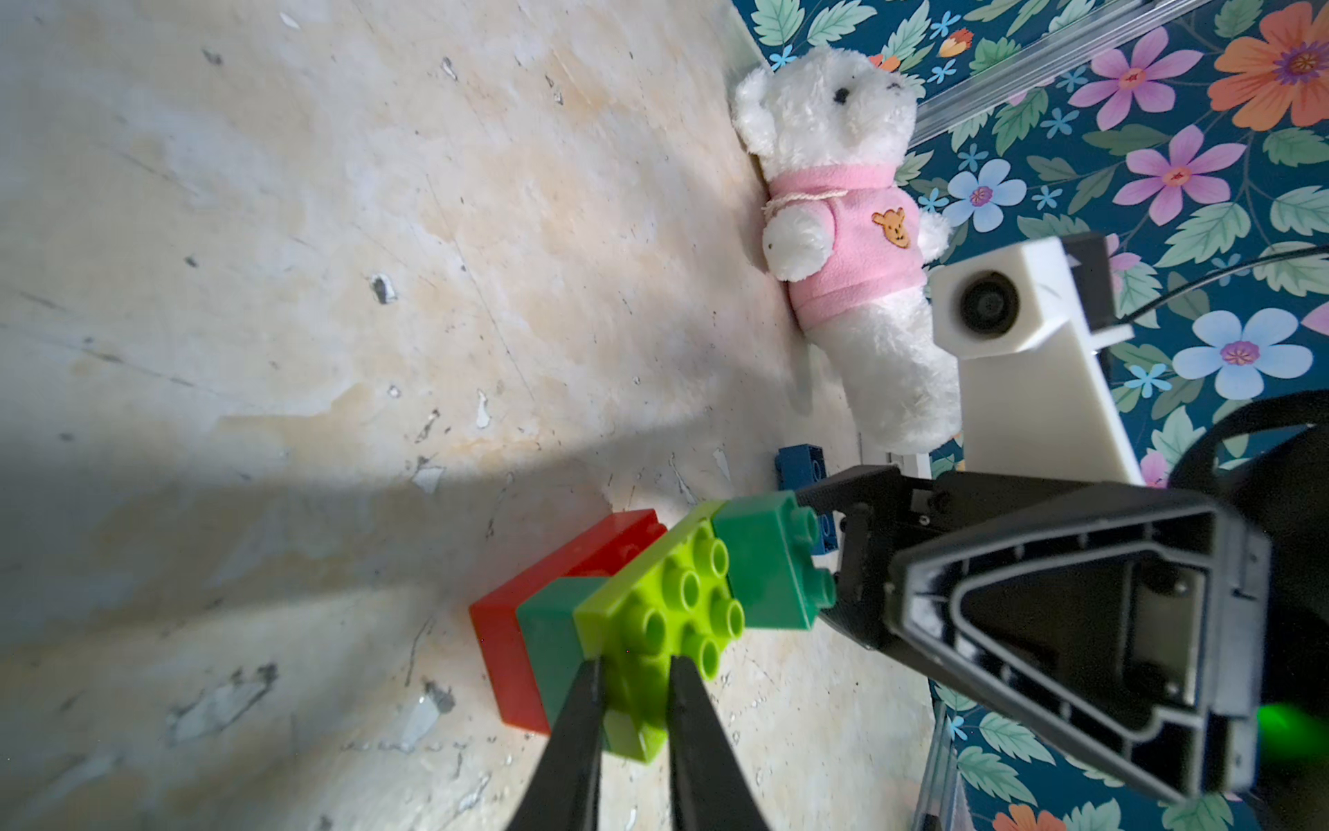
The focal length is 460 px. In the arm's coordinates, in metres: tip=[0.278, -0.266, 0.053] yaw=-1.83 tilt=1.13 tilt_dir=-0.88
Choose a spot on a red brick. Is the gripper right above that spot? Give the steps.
Red brick: at (504, 627)
Going straight down, the gripper lands at: (642, 680)
Offset right in the picture ≈ -0.014 m
Offset up in the picture ≈ 0.010 m
Picture right, in the arm's axes = (cos(yaw), sin(yaw)) = (cos(-1.83), sin(-1.83)) = (-0.256, -0.967)
Picture up, in the arm's axes = (-sin(yaw), cos(yaw)) = (0.967, -0.256)
Move = offset right × picture right + offset up × picture up = -0.014 × (-0.256, -0.967) + 0.010 × (0.967, -0.256) = (0.013, 0.011) m
New position = tip + move = (0.278, -0.266) + (0.013, 0.011) = (0.291, -0.255) m
Length of the move = √(0.013² + 0.011²) = 0.017 m
Lined up (within 0.02 m)? 0.017 < 0.02, so yes
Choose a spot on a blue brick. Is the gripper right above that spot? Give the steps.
Blue brick: at (799, 465)
Going straight down, the gripper lands at: (642, 680)
Offset right in the picture ≈ 0.183 m
Offset up in the picture ≈ 0.086 m
Picture right, in the arm's axes = (cos(yaw), sin(yaw)) = (cos(-1.83), sin(-1.83)) = (-0.256, -0.967)
Picture up, in the arm's axes = (-sin(yaw), cos(yaw)) = (0.967, -0.256)
Move = offset right × picture right + offset up × picture up = 0.183 × (-0.256, -0.967) + 0.086 × (0.967, -0.256) = (0.036, -0.199) m
New position = tip + move = (0.278, -0.266) + (0.036, -0.199) = (0.314, -0.465) m
Length of the move = √(0.036² + (-0.199)²) = 0.202 m
Lined up (within 0.02 m)? 0.202 ≥ 0.02, so no
